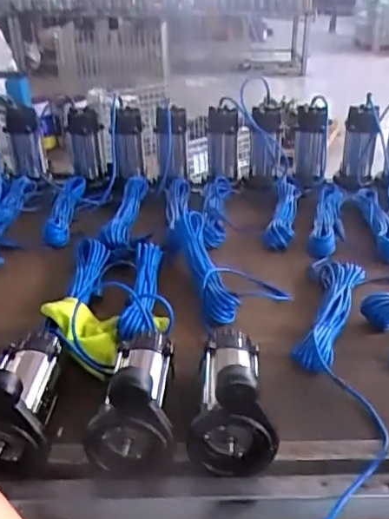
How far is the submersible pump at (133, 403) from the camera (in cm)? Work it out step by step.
Edge pixels: (139, 334), (137, 473)
True size ≈ 20.7 cm
Size in the image = sqrt((139 - 137)^2 + (473 - 334)^2) = 139 px
Focal length ≈ 560 px
Distance from the camera = focal length * true size / size in the image = 560 * 20.7 / 139 = 83.4 cm
